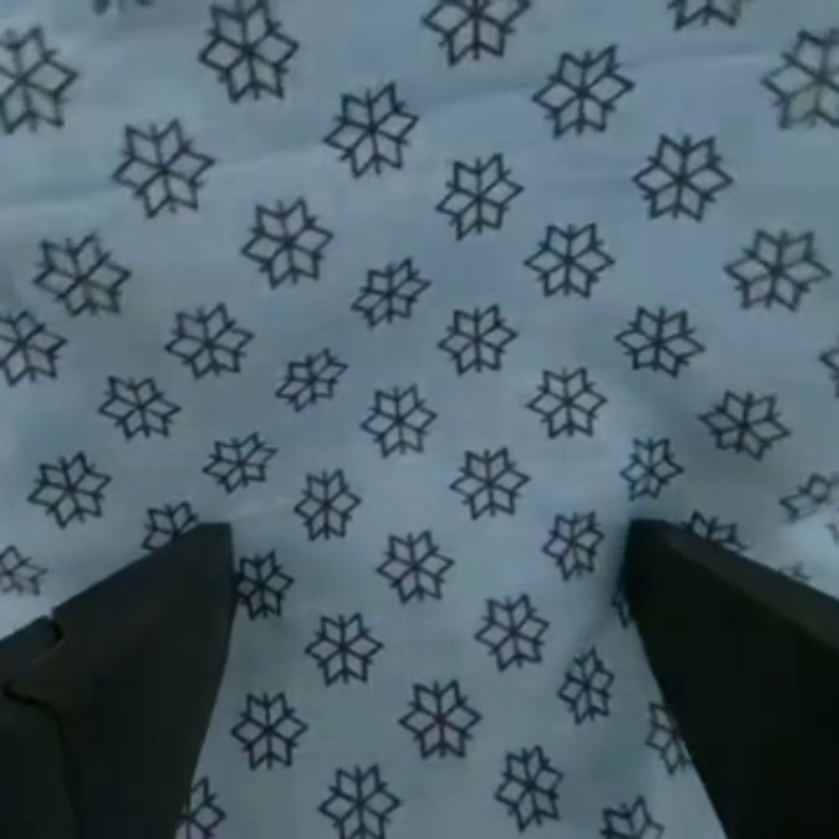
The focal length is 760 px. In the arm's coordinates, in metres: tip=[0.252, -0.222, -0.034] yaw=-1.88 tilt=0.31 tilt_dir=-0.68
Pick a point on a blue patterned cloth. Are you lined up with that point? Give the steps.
Blue patterned cloth: at (490, 280)
Going straight down, the gripper lands at: (420, 560)
Gap right in the picture ≈ 0.006 m
Gap up in the picture ≈ 0.039 m
Picture right, in the arm's axes = (cos(yaw), sin(yaw)) = (cos(-1.88), sin(-1.88)) = (-0.304, -0.953)
Picture up, in the arm's axes = (-sin(yaw), cos(yaw)) = (0.953, -0.304)
Move = gap right × picture right + gap up × picture up = 0.006 × (-0.304, -0.953) + 0.039 × (0.953, -0.304) = (0.035, -0.018) m
Target = tip + move = (0.252, -0.222) + (0.035, -0.018) = (0.287, -0.240) m
Length of the move = √(0.035² + (-0.018)²) = 0.039 m
Lined up (within 0.02 m)? 0.039 ≥ 0.02, so no
